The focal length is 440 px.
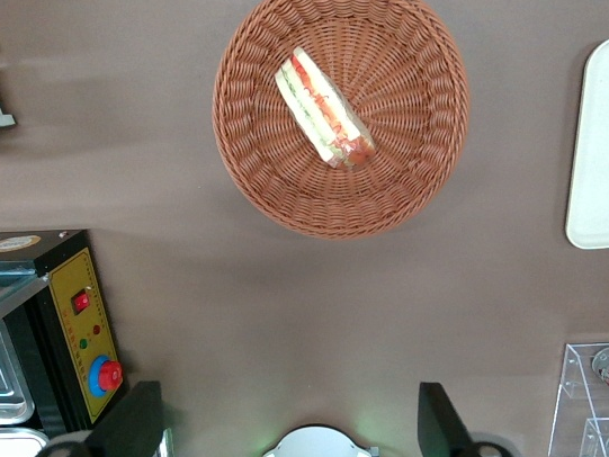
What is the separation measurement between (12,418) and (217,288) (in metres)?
0.33

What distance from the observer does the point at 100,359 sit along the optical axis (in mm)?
638

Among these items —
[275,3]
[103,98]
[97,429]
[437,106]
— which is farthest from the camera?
[103,98]

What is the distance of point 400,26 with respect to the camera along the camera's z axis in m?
0.49

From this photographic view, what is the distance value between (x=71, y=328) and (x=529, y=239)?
24.68 inches

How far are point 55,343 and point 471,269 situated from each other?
0.56 metres

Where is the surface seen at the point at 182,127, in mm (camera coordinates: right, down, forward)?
(-156, -129, 578)

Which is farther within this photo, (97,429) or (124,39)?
(124,39)

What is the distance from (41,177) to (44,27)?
0.19 m

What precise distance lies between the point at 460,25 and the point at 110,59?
425mm

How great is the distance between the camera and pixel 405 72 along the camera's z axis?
0.52 meters

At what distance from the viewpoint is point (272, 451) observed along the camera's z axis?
72.2 centimetres

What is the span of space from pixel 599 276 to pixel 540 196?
157 mm

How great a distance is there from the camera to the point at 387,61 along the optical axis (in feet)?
1.70

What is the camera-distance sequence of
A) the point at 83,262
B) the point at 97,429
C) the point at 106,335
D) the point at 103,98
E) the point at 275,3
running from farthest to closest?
1. the point at 106,335
2. the point at 83,262
3. the point at 103,98
4. the point at 275,3
5. the point at 97,429

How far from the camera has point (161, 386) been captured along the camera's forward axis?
2.350 ft

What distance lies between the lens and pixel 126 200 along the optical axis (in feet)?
2.02

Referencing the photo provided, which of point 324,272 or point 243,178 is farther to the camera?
point 324,272

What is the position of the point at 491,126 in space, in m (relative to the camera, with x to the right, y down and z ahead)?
(0.237, -0.129, 0.546)

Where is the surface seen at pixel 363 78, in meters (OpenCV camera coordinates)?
(0.070, -0.178, 0.524)

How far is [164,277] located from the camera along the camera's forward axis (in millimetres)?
650

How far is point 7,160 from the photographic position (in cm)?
61.0

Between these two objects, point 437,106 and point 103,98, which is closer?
point 437,106
